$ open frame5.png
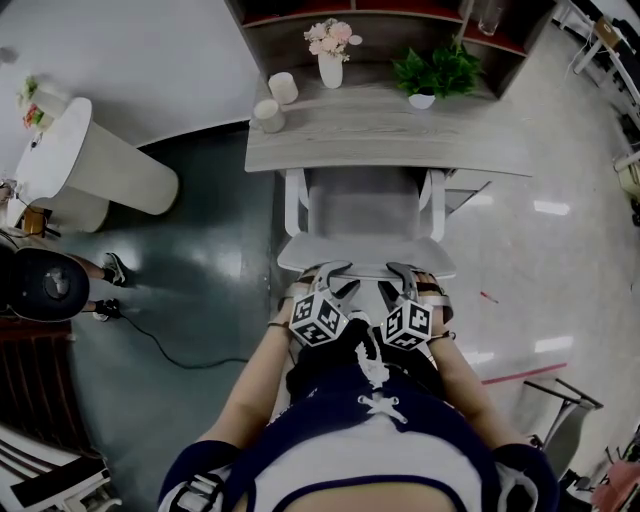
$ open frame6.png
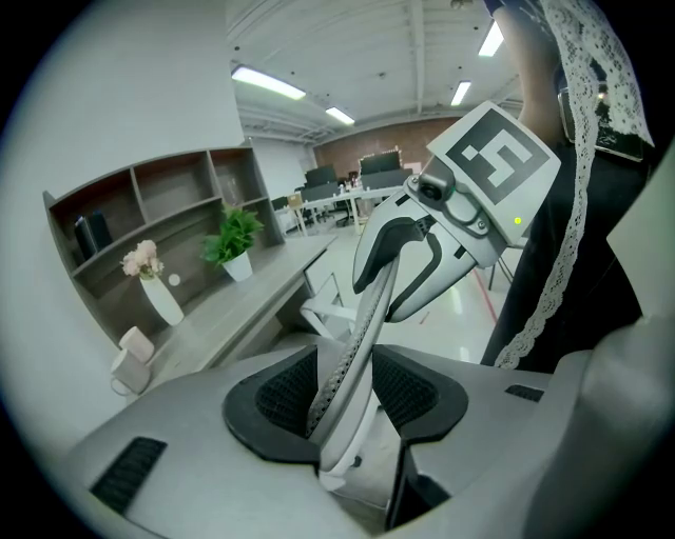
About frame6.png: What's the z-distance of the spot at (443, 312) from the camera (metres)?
The depth is 1.047 metres.
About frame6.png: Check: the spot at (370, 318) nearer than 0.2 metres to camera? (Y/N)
Y.
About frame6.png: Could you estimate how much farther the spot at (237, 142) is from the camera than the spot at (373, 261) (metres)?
0.495 metres more distance.
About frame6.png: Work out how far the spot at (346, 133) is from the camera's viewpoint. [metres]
About 4.184 metres.
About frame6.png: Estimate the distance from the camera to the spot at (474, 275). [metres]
Roughly 1.254 metres from the viewpoint.
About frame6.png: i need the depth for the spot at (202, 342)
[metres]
0.310 metres from the camera.
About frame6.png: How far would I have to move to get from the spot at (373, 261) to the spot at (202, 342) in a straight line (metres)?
0.461 metres
